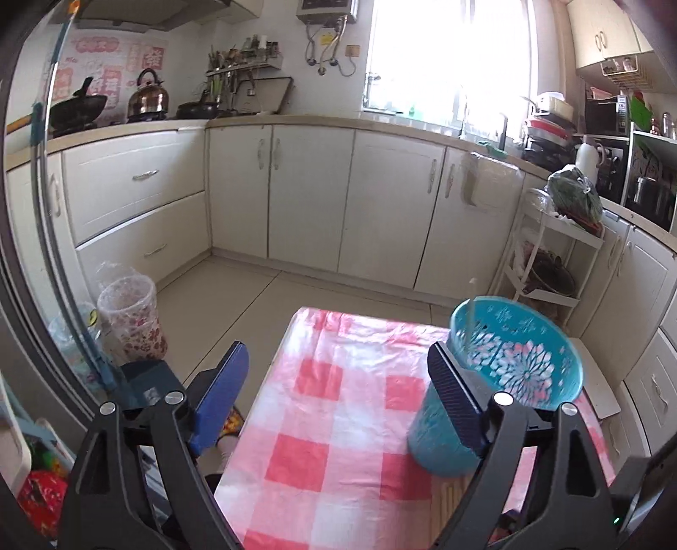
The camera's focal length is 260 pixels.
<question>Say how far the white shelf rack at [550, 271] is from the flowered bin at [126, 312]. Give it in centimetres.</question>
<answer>155 centimetres</answer>
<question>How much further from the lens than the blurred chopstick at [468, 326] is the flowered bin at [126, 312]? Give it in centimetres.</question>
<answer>38 centimetres</answer>
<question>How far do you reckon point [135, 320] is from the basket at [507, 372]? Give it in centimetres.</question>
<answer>88 centimetres</answer>
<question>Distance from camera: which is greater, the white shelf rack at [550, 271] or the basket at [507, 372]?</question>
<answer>The white shelf rack</answer>
